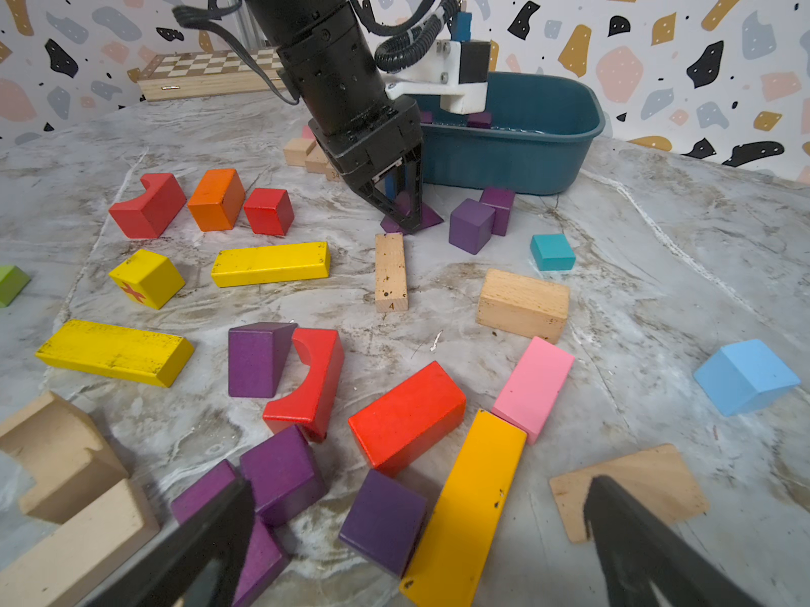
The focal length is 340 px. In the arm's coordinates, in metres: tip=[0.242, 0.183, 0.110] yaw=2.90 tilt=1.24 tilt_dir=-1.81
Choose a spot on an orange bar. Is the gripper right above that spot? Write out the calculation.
Orange bar: at (417, 414)
Where the gripper would land: (426, 558)
Gap right in the image ≈ -0.005 m
Gap up in the image ≈ 0.057 m
Image right, in the arm's axes = (cos(yaw), sin(yaw)) = (cos(2.90), sin(2.90)) = (-0.971, 0.239)
Image up, in the arm's axes = (-sin(yaw), cos(yaw)) = (-0.239, -0.971)
Move = gap right · image right + gap up · image up = -0.005 · (-0.971, 0.239) + 0.057 · (-0.239, -0.971) = (-0.009, -0.057) m
Target = tip + move = (0.242, 0.183) + (-0.009, -0.057) = (0.233, 0.126) m
Distance to move = √((-0.009)² + (-0.057)²) = 0.058 m
Lined up (within 0.02 m)? 0.058 ≥ 0.02, so no
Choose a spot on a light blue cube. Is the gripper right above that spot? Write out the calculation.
Light blue cube: at (744, 378)
Where the gripper would land: (426, 558)
Gap right in the image ≈ 0.182 m
Gap up in the image ≈ 0.077 m
Image right, in the arm's axes = (cos(yaw), sin(yaw)) = (cos(2.90), sin(2.90)) = (-0.971, 0.239)
Image up, in the arm's axes = (-sin(yaw), cos(yaw)) = (-0.239, -0.971)
Move = gap right · image right + gap up · image up = 0.182 · (-0.971, 0.239) + 0.077 · (-0.239, -0.971) = (-0.195, -0.031) m
Target = tip + move = (0.242, 0.183) + (-0.195, -0.031) = (0.047, 0.152) m
Distance to move = √((-0.195)² + (-0.031)²) = 0.197 m
Lined up (within 0.02 m)? 0.197 ≥ 0.02, so no
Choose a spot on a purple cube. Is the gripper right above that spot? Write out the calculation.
Purple cube: at (279, 466)
Where the gripper would land: (426, 558)
Gap right in the image ≈ -0.071 m
Gap up in the image ≈ 0.031 m
Image right, in the arm's axes = (cos(yaw), sin(yaw)) = (cos(2.90), sin(2.90)) = (-0.971, 0.239)
Image up, in the arm's axes = (-sin(yaw), cos(yaw)) = (-0.239, -0.971)
Move = gap right · image right + gap up · image up = -0.071 · (-0.971, 0.239) + 0.031 · (-0.239, -0.971) = (0.062, -0.047) m
Target = tip + move = (0.242, 0.183) + (0.062, -0.047) = (0.304, 0.136) m
Distance to move = √(0.062² + (-0.047)²) = 0.078 m
Lined up (within 0.02 m)? 0.078 ≥ 0.02, so no
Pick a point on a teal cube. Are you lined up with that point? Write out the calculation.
Teal cube: at (552, 251)
Where the gripper would land: (426, 558)
Gap right in the image ≈ 0.107 m
Gap up in the image ≈ 0.198 m
Image right, in the arm's axes = (cos(yaw), sin(yaw)) = (cos(2.90), sin(2.90)) = (-0.971, 0.239)
Image up, in the arm's axes = (-sin(yaw), cos(yaw)) = (-0.239, -0.971)
Move = gap right · image right + gap up · image up = 0.107 · (-0.971, 0.239) + 0.198 · (-0.239, -0.971) = (-0.151, -0.167) m
Target = tip + move = (0.242, 0.183) + (-0.151, -0.167) = (0.091, 0.016) m
Distance to move = √((-0.151)² + (-0.167)²) = 0.225 m
Lined up (within 0.02 m)? 0.225 ≥ 0.02, so no
